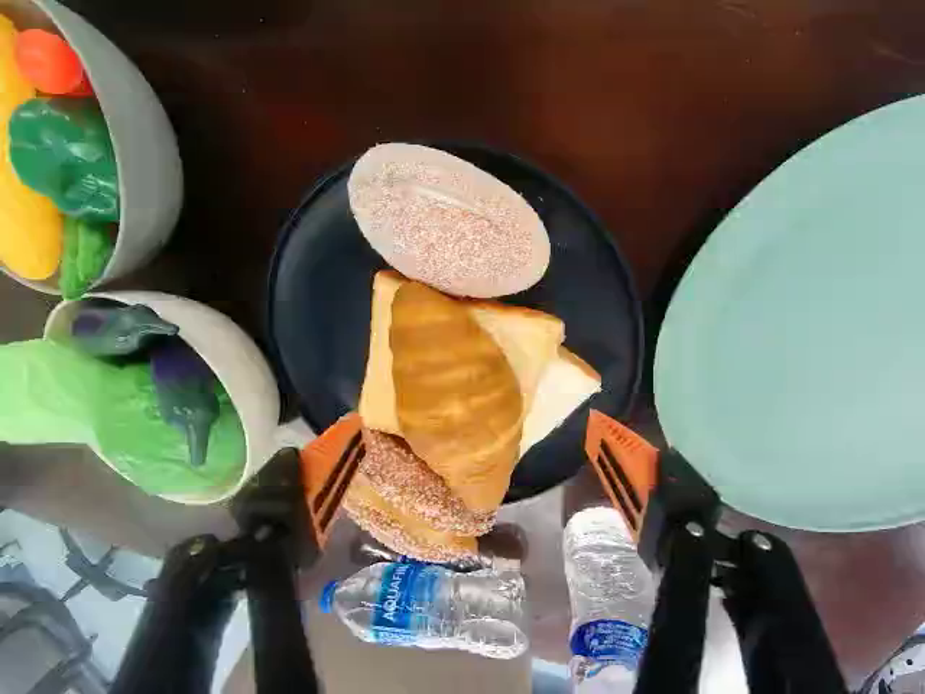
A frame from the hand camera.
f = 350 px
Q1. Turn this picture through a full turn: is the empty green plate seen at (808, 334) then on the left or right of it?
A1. right

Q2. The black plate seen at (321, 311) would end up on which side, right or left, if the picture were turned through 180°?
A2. right

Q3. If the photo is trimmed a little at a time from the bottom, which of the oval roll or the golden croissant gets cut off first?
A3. the golden croissant

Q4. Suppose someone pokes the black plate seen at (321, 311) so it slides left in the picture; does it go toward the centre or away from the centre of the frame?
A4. away from the centre

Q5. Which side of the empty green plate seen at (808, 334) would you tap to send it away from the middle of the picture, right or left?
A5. left

